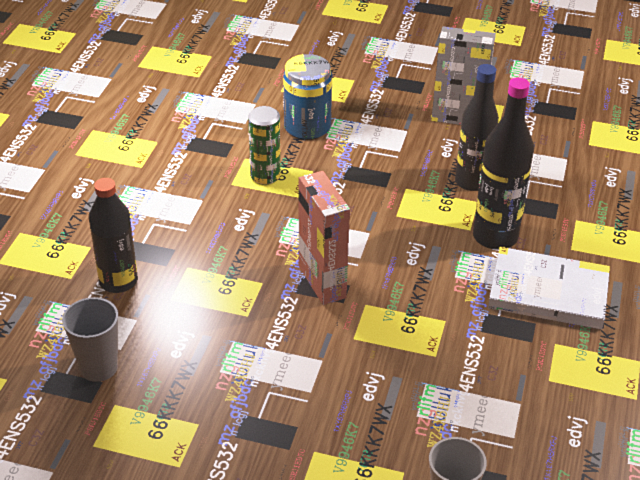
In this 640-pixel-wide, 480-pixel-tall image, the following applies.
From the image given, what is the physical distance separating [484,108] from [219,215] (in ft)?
1.555

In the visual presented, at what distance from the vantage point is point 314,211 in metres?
1.683

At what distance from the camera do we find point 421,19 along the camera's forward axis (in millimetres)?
2391

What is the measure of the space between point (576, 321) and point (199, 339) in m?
0.572

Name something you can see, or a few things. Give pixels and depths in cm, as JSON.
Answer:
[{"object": "can", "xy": [264, 144], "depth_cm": 191.9}, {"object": "bottle", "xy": [112, 239], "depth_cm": 170.7}]

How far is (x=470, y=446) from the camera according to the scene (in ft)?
4.840

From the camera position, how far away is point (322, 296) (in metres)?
1.757

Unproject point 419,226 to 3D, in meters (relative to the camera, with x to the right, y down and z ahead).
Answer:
(0.166, -0.023, 1.908)

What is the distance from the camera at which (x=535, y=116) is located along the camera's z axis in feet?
7.030

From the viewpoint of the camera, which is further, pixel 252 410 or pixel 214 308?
pixel 214 308

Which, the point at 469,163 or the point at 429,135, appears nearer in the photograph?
the point at 469,163

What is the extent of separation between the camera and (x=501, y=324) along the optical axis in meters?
1.743

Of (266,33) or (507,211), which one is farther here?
(266,33)

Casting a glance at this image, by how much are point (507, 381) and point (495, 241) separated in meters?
0.283

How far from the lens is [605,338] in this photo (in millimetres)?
1725

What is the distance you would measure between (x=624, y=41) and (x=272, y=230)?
36.14 inches

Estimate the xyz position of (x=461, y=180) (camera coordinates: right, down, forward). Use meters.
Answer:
(0.244, -0.103, 1.974)

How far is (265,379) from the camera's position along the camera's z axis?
165.5cm
